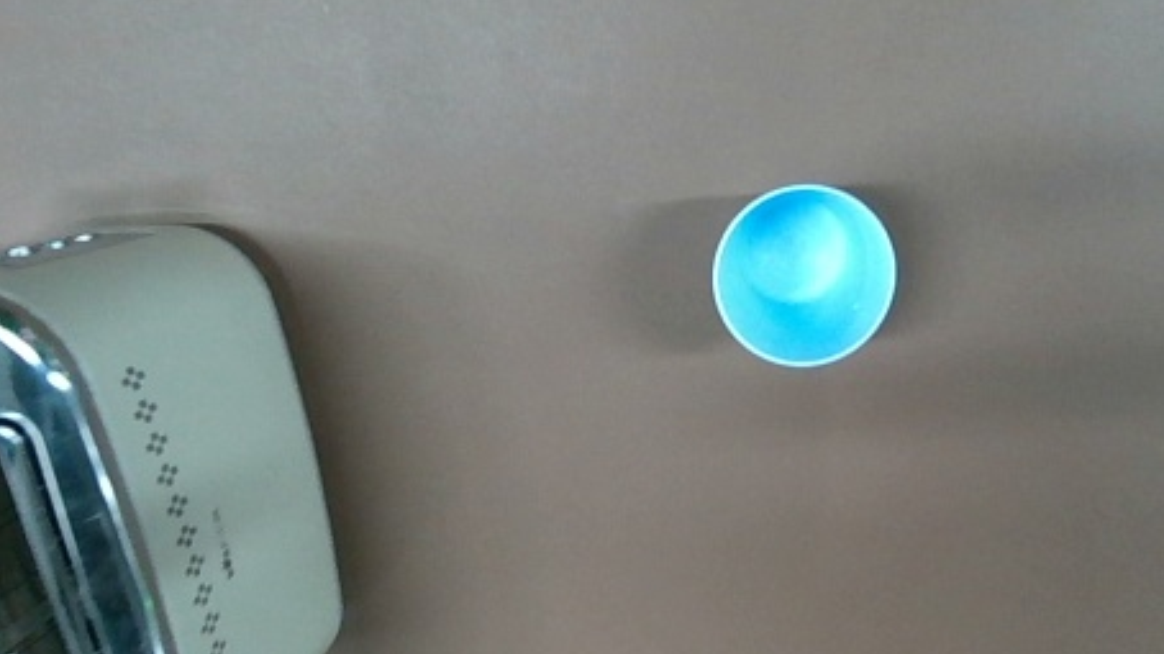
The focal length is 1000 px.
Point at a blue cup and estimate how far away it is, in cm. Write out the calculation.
Location: (803, 260)
Edge pixels: (805, 185), (805, 365)
Size in pixels = 365 - 185 = 180 px
Physical size: about 8.5 cm
Distance from the camera = focal length * physical size / size in pixels = 1000 * 8.5 / 180 = 47.2 cm
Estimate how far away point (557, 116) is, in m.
0.480
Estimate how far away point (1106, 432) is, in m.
0.523
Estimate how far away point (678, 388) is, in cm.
52.2
